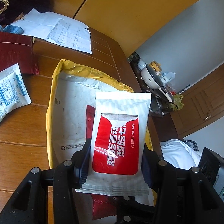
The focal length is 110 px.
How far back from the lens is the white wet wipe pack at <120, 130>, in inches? Approx. 4 in.
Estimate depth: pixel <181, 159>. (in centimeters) Approx. 74 cm.
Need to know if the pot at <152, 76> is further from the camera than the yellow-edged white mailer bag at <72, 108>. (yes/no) Yes.
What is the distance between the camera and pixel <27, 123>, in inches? Approx. 5 in.
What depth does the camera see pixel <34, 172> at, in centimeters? Approx. 6 cm.
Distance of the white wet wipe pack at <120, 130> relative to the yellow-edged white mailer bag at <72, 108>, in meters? Approx. 0.11 m.
